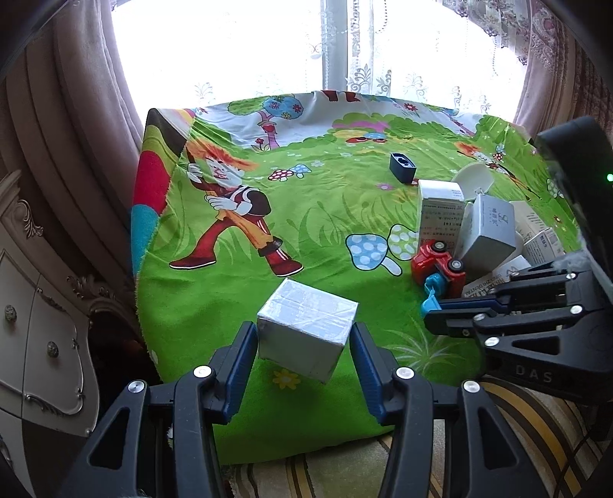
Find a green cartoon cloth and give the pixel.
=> (237, 298)
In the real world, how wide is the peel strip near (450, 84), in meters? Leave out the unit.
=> not in view
